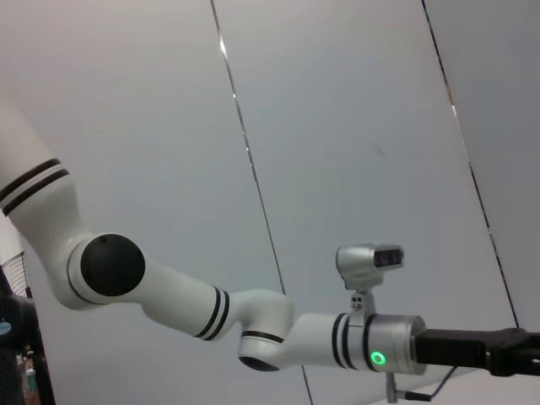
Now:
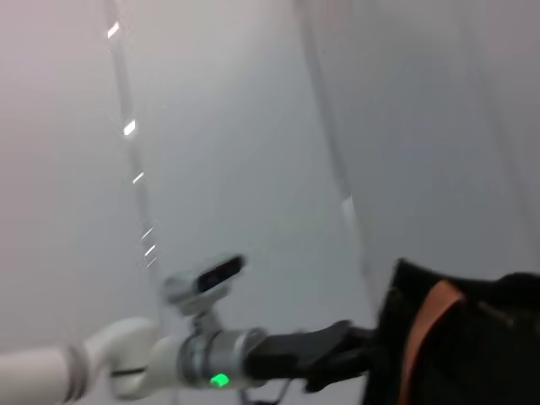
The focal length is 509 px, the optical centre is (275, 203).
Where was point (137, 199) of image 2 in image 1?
[231, 119]
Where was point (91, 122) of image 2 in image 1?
[183, 43]
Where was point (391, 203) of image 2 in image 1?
[500, 109]
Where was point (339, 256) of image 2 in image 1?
[440, 170]
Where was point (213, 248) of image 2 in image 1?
[308, 165]
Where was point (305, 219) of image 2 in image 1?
[403, 132]
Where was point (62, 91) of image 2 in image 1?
[153, 13]
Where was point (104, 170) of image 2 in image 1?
[199, 91]
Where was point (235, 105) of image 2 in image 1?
[326, 12]
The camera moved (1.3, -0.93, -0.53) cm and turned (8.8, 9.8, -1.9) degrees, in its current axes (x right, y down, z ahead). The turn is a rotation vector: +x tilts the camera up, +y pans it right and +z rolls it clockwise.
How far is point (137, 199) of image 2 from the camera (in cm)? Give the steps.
In image 1: (231, 119)
Lens distortion: small
Corrected for the turn = (231, 119) rotated by (-8.8, -9.8, 1.9) degrees = (144, 194)
Parallax in x = 144 - 137 = 7 px, too small to triangulate
Depth: about 86.9 cm
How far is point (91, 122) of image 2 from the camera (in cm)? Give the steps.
In image 1: (183, 43)
Lens distortion: small
Corrected for the turn = (183, 43) rotated by (-8.8, -9.8, 1.9) degrees = (99, 116)
Parallax in x = 99 - 91 = 8 px, too small to triangulate
Depth: about 86.5 cm
